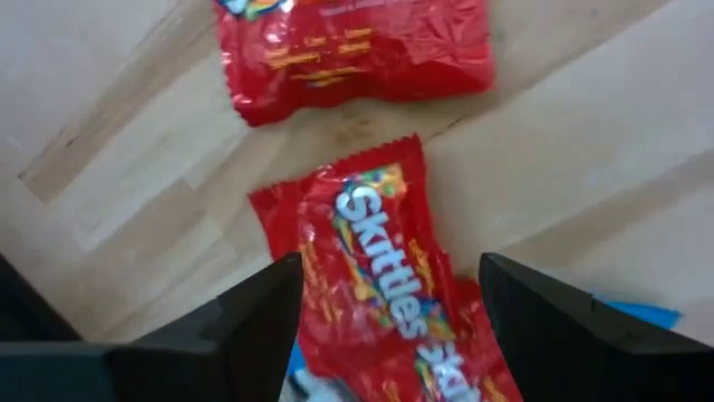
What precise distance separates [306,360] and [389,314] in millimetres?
43

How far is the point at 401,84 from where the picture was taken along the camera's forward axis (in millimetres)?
106

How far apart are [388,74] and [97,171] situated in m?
0.12

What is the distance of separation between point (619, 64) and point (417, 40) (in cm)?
5.6

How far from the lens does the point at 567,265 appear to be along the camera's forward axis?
0.400ft

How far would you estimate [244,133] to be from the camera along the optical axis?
0.419 ft

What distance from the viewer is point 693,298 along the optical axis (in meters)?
0.12

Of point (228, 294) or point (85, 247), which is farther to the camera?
point (85, 247)

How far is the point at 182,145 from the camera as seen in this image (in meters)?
0.13

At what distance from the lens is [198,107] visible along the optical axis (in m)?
0.13

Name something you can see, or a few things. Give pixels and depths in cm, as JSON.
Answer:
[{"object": "red candy", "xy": [384, 284], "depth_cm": 12.4}]

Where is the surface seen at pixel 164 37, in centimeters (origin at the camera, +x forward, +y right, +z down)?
(12.1, -6.6, -5.6)

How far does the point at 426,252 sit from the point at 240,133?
0.08 metres

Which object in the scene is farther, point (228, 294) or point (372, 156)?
point (372, 156)

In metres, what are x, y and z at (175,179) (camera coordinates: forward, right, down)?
(0.140, -0.072, -0.010)

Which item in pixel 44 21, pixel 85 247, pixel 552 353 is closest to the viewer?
pixel 552 353

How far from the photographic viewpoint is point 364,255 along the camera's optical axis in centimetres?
12.2

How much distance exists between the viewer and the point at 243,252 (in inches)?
5.74
